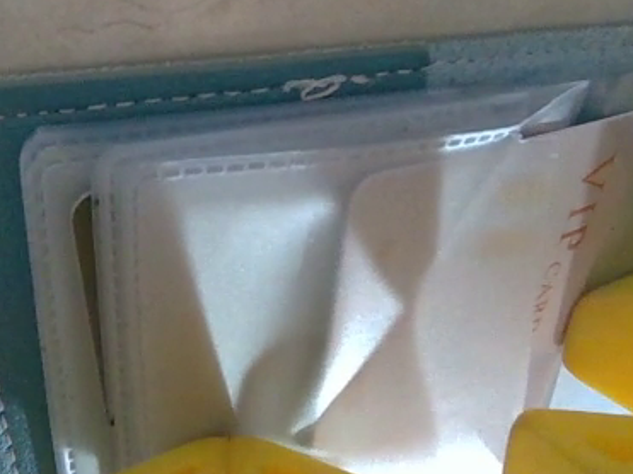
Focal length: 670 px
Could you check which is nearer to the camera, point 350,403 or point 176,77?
Point 176,77
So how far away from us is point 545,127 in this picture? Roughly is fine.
9 cm
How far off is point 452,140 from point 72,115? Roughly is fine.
5 cm
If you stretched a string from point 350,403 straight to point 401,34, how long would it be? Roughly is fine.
5 cm
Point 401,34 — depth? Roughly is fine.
8 cm
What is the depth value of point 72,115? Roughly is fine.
7 cm
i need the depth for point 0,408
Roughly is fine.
8 cm
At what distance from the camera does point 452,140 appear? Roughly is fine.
9 cm
